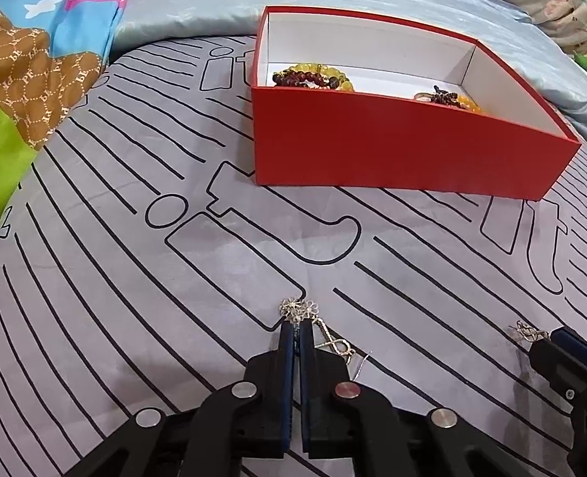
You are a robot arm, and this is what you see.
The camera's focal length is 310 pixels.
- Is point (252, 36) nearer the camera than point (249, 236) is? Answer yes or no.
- No
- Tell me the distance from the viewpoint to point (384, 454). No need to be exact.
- 0.05 meters
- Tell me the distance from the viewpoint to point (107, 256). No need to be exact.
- 0.15 meters
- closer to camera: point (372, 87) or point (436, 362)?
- Point (436, 362)
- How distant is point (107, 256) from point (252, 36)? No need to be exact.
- 0.31 meters
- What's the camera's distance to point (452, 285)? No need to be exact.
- 0.15 meters
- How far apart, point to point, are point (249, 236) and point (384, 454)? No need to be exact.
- 0.13 meters
